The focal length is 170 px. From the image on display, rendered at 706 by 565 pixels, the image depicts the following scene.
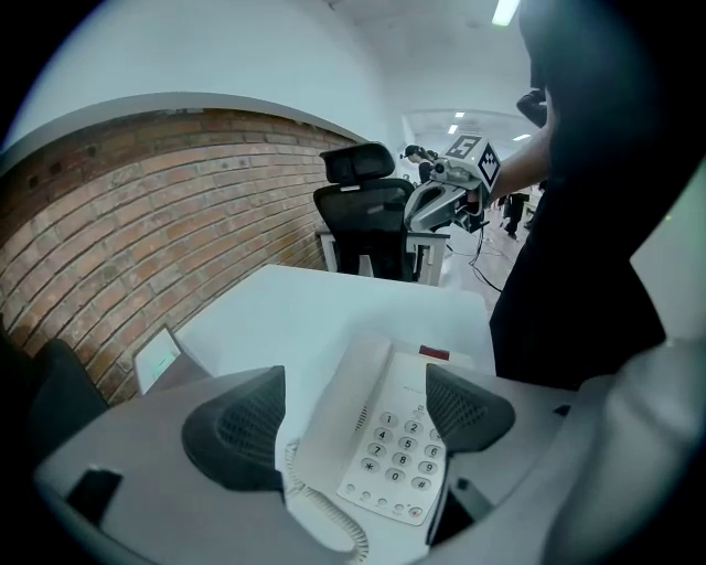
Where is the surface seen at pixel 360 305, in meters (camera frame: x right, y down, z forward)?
(0.013, 0.049, 0.411)

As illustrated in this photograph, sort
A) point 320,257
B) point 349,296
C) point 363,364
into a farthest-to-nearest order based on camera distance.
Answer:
1. point 320,257
2. point 349,296
3. point 363,364

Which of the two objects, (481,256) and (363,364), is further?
(481,256)

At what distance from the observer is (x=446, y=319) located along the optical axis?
33.4cm

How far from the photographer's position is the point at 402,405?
167mm

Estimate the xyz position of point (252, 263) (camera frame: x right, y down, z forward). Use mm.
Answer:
(-466, -100, 683)

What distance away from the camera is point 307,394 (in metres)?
0.24

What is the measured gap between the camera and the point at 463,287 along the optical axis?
5.430ft

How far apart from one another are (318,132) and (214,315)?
1.26 metres

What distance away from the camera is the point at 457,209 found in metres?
0.23

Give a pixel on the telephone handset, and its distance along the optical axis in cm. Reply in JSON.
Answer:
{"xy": [343, 412], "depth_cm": 15.3}

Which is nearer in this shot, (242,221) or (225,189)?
(225,189)

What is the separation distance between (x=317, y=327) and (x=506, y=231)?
14.367 feet

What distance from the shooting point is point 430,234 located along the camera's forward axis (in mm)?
793

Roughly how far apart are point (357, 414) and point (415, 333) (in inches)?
8.13

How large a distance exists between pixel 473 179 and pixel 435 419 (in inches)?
12.11

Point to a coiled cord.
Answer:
(339, 516)

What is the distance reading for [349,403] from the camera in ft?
0.52

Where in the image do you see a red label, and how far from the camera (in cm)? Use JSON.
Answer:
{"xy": [436, 354], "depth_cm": 19.8}

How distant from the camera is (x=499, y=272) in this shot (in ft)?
5.85
